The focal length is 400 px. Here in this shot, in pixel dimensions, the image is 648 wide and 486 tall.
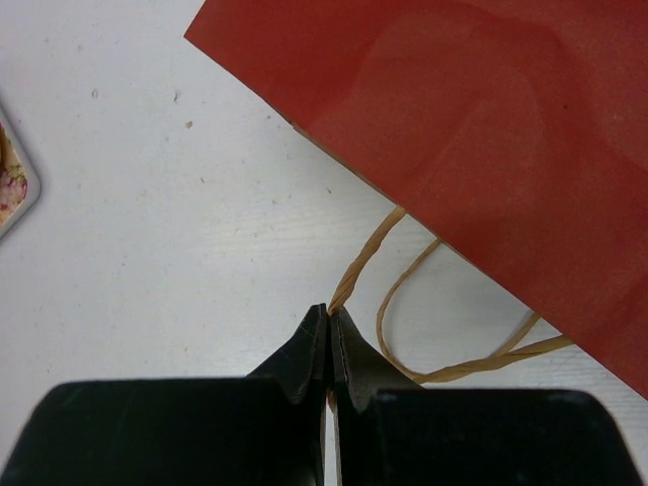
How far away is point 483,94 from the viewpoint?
0.450 feet

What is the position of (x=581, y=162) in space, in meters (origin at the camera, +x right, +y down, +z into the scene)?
(0.082, -0.029, 0.130)

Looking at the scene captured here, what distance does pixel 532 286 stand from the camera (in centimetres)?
14.1

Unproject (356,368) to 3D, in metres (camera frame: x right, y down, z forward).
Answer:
(0.005, 0.026, 0.088)

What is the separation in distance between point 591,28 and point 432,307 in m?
0.175

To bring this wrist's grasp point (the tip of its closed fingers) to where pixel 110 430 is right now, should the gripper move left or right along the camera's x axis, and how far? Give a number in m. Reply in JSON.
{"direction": "left", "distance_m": 0.016}

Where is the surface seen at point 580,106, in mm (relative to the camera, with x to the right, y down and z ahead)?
(81, -47, 129)

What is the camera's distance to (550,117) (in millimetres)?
132

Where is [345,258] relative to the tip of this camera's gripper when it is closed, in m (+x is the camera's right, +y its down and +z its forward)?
(0.011, -0.011, 0.131)

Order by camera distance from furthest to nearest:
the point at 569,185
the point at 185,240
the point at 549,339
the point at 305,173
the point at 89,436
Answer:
the point at 185,240, the point at 305,173, the point at 549,339, the point at 569,185, the point at 89,436

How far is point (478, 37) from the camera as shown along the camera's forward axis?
137 mm

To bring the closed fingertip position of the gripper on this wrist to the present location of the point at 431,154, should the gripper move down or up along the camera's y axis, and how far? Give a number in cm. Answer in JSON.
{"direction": "up", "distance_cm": 5.2}

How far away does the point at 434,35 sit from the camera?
14.1cm

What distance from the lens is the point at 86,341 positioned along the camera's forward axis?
1.179 feet

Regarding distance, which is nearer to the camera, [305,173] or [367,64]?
[367,64]

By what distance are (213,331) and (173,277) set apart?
5.6cm

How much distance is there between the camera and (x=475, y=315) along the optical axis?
0.254m

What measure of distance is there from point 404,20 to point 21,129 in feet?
1.328

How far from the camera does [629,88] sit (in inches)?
4.89

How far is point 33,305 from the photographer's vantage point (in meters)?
0.380

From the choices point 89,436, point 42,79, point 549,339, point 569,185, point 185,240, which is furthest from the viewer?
point 42,79

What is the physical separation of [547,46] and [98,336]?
1.274 feet

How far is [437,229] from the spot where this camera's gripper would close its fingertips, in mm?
48

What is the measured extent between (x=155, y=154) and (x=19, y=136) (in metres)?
0.166

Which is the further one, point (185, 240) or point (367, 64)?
point (185, 240)

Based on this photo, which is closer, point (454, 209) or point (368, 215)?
point (454, 209)
